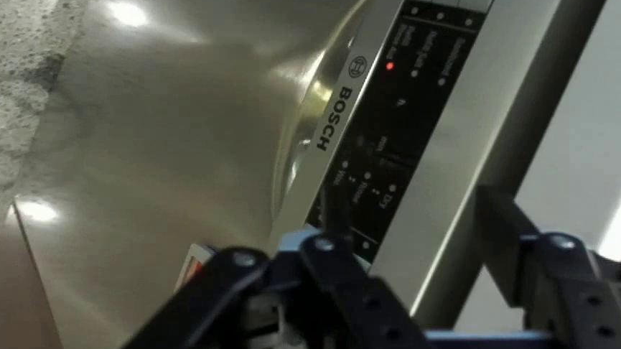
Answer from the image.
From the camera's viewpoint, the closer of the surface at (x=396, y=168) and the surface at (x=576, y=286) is the surface at (x=576, y=286).
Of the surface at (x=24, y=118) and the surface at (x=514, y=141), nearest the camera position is the surface at (x=514, y=141).
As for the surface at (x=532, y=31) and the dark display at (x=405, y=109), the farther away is the dark display at (x=405, y=109).
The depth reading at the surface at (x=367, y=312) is 9 cm.
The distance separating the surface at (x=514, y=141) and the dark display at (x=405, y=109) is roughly 5 cm.
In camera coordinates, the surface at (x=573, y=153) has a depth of 20 cm.
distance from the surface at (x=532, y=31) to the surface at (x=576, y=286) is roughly 14 cm
